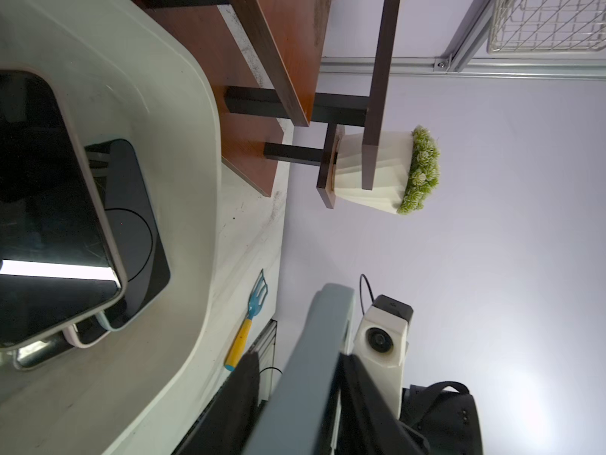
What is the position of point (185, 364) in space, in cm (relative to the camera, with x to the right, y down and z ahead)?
(-11.8, 12.9, 25.8)

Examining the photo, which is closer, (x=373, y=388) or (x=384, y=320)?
(x=373, y=388)

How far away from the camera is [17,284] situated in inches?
5.68

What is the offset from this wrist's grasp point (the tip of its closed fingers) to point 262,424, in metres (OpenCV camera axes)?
(-0.010, -0.004, -0.033)

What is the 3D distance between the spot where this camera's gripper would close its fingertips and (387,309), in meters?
0.13

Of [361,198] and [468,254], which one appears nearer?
[361,198]

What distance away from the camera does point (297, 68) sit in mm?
193

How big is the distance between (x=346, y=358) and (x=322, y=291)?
0.085ft

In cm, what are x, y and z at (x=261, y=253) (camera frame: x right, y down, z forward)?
(-10.2, 5.8, 62.6)

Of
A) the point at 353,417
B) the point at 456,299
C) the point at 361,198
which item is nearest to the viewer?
the point at 353,417

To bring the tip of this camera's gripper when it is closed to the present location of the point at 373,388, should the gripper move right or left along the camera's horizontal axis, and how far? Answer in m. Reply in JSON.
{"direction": "right", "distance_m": 0.021}

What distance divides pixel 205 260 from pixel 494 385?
0.81m

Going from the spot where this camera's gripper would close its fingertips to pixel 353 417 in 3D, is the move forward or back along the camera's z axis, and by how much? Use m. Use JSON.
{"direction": "back", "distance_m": 0.028}

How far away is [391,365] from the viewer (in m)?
0.20

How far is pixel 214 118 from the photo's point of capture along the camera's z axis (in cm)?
23.9

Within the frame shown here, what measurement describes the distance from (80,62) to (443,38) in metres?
0.65

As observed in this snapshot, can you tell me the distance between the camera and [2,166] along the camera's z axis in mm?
130

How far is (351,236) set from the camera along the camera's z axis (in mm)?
729

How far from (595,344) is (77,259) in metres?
0.97

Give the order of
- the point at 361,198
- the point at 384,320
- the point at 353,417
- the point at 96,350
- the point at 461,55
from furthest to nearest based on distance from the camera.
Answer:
the point at 461,55 → the point at 361,198 → the point at 96,350 → the point at 384,320 → the point at 353,417

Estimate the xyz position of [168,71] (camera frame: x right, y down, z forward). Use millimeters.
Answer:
(-109, -118, 204)

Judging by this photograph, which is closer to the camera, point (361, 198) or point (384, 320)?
point (384, 320)

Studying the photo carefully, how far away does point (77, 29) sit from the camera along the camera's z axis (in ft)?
0.52

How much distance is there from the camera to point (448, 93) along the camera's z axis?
61.6 centimetres

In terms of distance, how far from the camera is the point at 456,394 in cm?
26.5

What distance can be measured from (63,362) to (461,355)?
81.4 cm

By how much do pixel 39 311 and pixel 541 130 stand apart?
2.811ft
